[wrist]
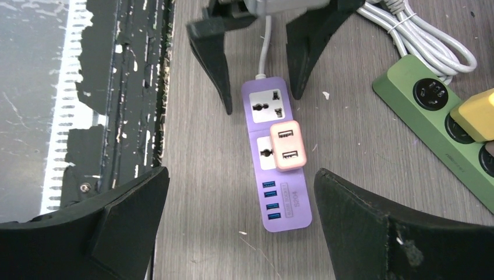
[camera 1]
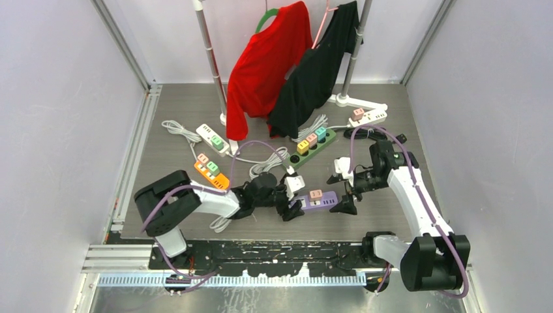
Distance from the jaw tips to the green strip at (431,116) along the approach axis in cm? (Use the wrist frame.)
10.2
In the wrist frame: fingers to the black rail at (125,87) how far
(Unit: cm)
23.1
